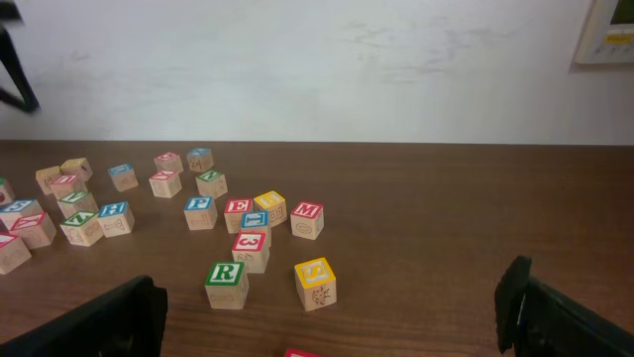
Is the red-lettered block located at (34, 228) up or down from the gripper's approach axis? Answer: down
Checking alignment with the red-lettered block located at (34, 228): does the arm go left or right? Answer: left
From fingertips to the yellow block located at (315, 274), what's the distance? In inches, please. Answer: 8.0 inches
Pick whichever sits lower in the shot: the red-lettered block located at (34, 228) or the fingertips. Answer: the fingertips
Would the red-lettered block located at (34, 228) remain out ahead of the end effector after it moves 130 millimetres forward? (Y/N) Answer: Y
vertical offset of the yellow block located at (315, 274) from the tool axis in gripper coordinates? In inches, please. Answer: down: 5.1 inches
